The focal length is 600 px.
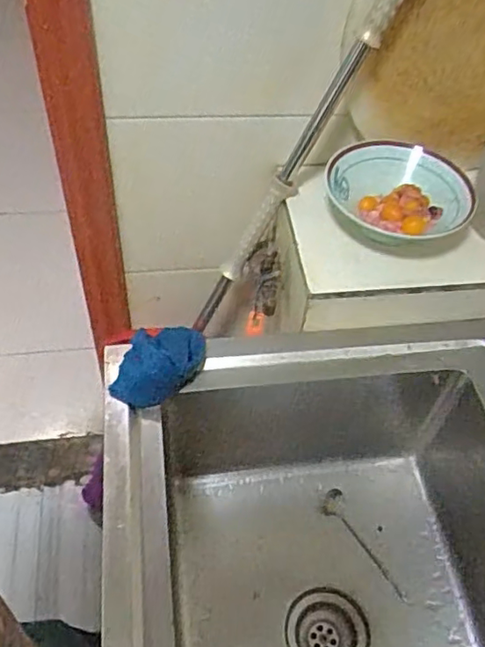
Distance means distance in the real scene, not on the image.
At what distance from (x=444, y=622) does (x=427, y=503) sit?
172 millimetres

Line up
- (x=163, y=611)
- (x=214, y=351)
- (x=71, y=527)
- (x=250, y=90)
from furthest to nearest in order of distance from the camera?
1. (x=71, y=527)
2. (x=250, y=90)
3. (x=214, y=351)
4. (x=163, y=611)

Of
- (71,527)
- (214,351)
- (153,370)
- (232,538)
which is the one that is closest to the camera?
(153,370)

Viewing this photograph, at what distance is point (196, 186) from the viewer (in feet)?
3.20

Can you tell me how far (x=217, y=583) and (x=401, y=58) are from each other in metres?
0.78

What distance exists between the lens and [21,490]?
146.4 centimetres

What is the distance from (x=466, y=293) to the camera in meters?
0.82

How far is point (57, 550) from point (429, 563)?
917 millimetres

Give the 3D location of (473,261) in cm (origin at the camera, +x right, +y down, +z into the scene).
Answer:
(32.3, -8.7, 83.6)

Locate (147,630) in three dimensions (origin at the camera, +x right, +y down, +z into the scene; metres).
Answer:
(-0.096, 0.311, 0.610)

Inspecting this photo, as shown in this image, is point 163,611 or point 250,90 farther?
point 250,90

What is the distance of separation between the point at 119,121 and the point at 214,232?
25.0 centimetres

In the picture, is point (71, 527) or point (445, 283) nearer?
point (445, 283)

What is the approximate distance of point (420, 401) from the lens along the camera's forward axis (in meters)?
0.83

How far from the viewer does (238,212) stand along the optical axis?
1.01 meters

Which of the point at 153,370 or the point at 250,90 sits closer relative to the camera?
the point at 153,370

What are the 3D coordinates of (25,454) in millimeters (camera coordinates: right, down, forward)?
(-534, 323, 1489)

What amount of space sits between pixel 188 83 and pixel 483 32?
1.571ft

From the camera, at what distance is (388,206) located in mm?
842

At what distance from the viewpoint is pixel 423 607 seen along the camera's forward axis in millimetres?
837

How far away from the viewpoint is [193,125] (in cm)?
87.8

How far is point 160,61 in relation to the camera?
0.99 meters

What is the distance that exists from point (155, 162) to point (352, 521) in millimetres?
631
